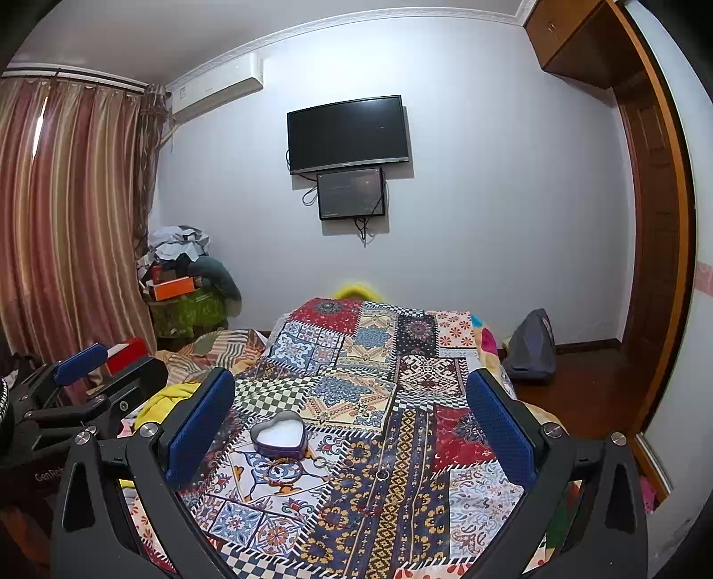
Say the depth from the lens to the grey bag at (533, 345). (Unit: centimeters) 130.8cm
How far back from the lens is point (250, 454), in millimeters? 394mm
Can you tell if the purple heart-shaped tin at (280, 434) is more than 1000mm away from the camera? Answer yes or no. no
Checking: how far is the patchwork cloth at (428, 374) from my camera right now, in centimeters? 74.5cm
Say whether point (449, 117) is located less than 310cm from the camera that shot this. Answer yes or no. yes
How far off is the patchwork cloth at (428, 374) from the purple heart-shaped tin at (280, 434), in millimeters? 473mm
